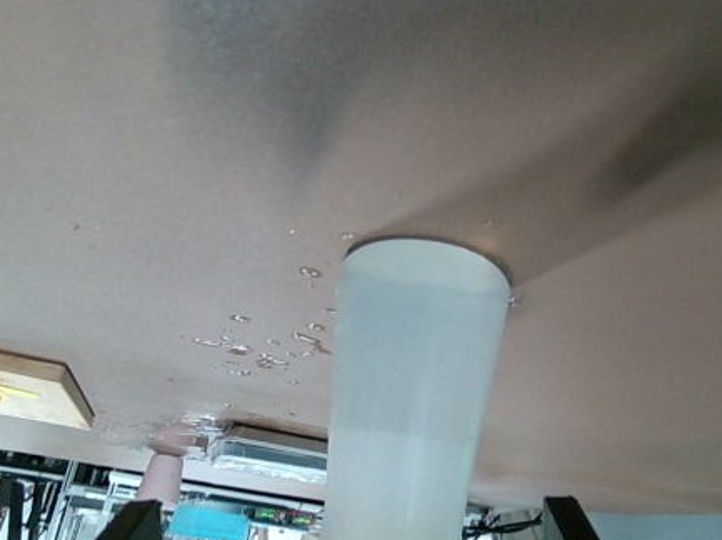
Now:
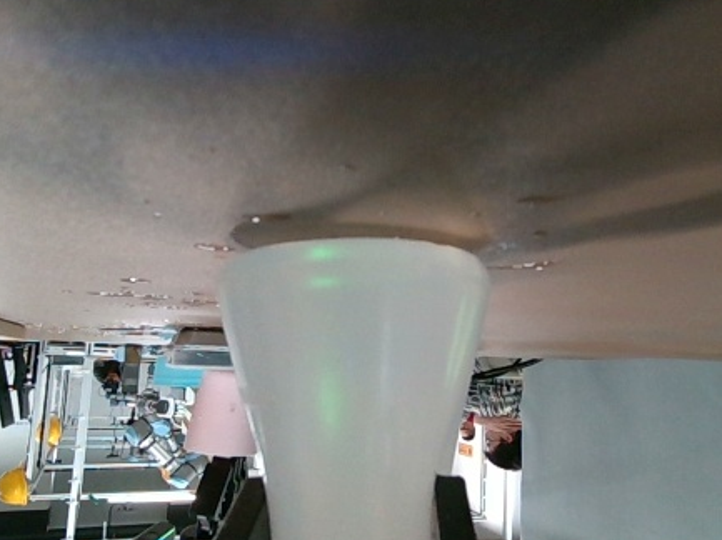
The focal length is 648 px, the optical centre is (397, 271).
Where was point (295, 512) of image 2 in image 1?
[350, 396]
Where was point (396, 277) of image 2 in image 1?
[418, 266]
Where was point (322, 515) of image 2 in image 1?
[365, 395]
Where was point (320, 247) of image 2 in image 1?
[379, 249]
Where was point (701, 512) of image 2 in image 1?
out of view
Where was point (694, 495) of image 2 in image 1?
out of view
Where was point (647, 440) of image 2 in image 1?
out of view
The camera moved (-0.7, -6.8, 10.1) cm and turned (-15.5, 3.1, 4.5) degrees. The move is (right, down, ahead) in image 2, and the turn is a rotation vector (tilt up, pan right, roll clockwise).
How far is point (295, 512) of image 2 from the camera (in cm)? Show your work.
In image 1: (350, 396)
Lens distortion: small
Without the rotation = (350, 396) rotated by (15.5, -3.1, -4.5) degrees = (318, 224)
Shift in y = 224 - 512 = -288 px
Pixels from centre = 224 - 271 = -47 px
Depth = (focal length * move down - pixels from centre * move ahead) / shift = (648 * (-6.8) - (-47) * 10.1) / (-288) = (-4406.4 - (-474.7)) / (-288) = -3931.7 / (-288) = 13.7 cm
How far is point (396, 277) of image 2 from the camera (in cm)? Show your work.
In image 1: (418, 266)
Lens distortion: small
Without the rotation = (418, 266) rotated by (15.5, -3.1, -4.5) degrees = (375, 86)
Shift in y = 86 - 277 = -191 px
Pixels from centre = 86 - 271 = -185 px
Depth = (focal length * move down - pixels from centre * move ahead) / shift = (648 * (-6.8) - (-185) * 10.1) / (-191) = (-4406.4 - (-1868.5)) / (-191) = -2537.9 / (-191) = 13.3 cm
